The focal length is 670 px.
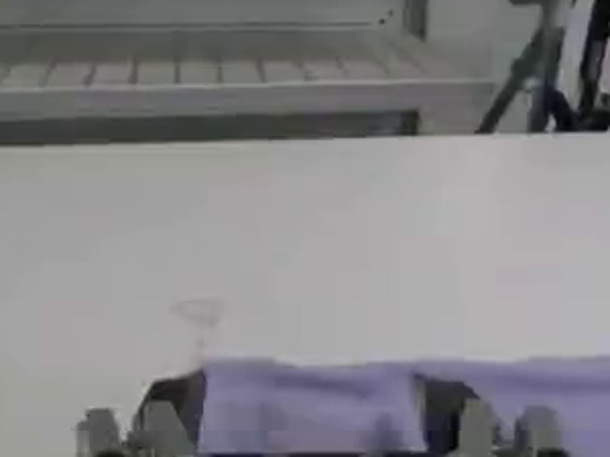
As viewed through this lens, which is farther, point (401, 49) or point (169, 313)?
point (401, 49)

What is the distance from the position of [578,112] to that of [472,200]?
28.95 inches

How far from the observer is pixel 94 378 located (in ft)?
0.823

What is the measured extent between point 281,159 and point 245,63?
1.783ft

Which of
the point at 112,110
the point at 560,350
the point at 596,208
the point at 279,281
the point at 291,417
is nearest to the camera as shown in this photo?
the point at 291,417

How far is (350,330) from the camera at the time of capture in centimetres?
28.7

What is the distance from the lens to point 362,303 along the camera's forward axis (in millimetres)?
306

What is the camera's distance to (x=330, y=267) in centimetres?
33.5

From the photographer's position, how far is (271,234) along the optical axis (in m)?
0.364

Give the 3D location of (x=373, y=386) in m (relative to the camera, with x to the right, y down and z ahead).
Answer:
(0.025, 0.059, 0.252)

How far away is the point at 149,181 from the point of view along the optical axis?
0.418m

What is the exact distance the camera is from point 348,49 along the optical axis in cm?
105.7

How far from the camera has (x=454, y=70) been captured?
96.9 centimetres

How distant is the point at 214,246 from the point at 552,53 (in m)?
0.620

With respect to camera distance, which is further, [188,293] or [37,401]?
[188,293]

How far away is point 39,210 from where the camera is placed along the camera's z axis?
1.235 ft

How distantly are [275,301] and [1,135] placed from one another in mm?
954

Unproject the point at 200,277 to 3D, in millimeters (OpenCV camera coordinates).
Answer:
(-51, 23, 320)

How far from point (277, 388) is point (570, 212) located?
240mm

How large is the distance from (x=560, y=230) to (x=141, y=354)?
0.798 ft

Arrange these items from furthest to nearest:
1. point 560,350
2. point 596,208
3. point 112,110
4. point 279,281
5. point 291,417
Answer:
point 112,110, point 596,208, point 279,281, point 560,350, point 291,417

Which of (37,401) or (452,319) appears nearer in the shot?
(37,401)

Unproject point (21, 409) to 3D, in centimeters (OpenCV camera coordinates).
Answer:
(-10.2, 6.5, 23.4)
